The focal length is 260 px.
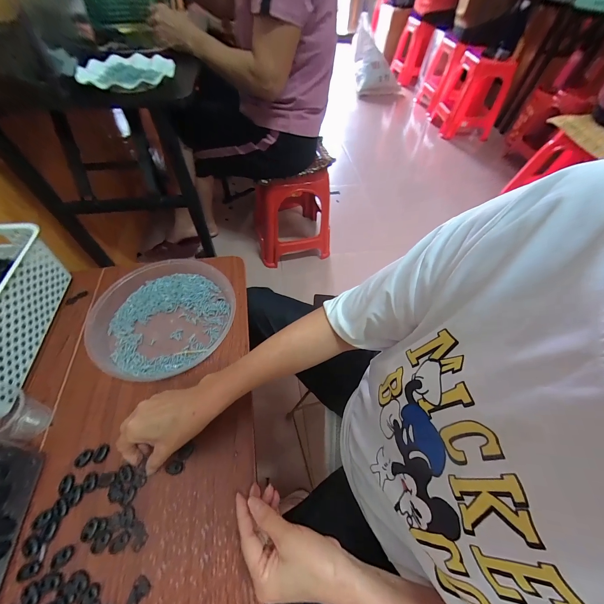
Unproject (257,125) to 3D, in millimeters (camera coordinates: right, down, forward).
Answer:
(-135, -530, 778)

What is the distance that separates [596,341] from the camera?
13.9 centimetres

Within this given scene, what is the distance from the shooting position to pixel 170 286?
0.502 m

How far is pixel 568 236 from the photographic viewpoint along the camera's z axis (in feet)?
0.556

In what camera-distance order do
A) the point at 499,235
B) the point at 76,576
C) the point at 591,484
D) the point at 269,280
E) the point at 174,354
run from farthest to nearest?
the point at 269,280 > the point at 174,354 > the point at 76,576 > the point at 499,235 > the point at 591,484

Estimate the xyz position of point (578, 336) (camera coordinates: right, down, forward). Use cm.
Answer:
(15.6, 1.9, 14.7)

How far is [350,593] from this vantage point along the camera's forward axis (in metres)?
0.247

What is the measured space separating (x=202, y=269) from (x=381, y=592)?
0.508 meters

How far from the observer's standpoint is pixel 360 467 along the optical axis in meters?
0.370

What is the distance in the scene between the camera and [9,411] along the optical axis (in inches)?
14.43

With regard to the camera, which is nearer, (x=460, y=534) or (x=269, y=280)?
(x=460, y=534)

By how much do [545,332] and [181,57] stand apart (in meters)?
1.021

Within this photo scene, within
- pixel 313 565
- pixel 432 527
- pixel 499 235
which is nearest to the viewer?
pixel 499 235

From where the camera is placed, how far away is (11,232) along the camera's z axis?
1.452 ft

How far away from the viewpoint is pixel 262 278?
129.6 centimetres

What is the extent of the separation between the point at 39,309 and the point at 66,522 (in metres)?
0.321

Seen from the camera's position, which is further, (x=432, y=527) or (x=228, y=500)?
(x=228, y=500)

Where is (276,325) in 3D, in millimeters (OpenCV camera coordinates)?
(-52, 49, 530)

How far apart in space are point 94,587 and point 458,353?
451 millimetres

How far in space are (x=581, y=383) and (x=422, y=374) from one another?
12.0cm

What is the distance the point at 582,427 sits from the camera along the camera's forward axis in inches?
5.38

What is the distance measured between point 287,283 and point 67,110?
91.4cm

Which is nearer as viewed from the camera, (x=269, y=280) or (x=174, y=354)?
(x=174, y=354)
